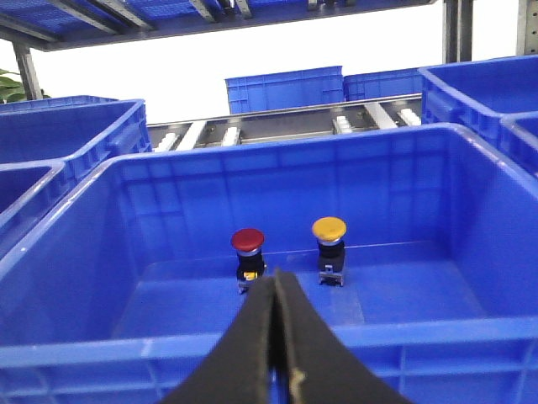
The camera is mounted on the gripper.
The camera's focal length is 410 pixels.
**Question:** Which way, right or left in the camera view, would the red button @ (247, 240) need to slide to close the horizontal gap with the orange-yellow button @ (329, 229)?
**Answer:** right

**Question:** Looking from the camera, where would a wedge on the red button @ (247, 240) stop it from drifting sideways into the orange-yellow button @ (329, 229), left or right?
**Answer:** right

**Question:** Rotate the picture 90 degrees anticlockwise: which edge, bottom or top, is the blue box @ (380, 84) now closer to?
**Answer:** top

